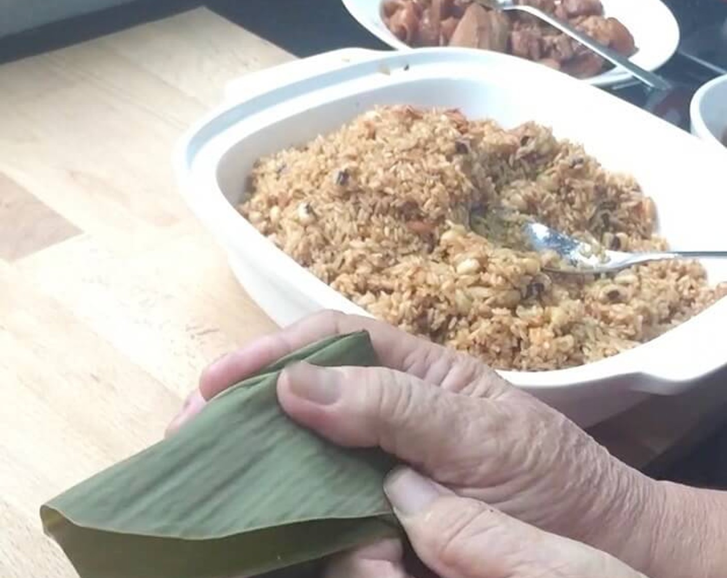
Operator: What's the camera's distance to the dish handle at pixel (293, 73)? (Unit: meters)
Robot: 1.038 m.
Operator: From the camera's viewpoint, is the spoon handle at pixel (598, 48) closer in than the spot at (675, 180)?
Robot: No.
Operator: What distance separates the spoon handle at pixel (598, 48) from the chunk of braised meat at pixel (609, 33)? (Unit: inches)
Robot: 2.3 in.
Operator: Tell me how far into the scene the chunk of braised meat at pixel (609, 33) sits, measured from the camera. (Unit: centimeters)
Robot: 122.1 cm.
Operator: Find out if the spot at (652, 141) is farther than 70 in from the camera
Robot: No.
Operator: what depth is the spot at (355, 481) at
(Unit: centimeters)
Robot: 70.0 cm.
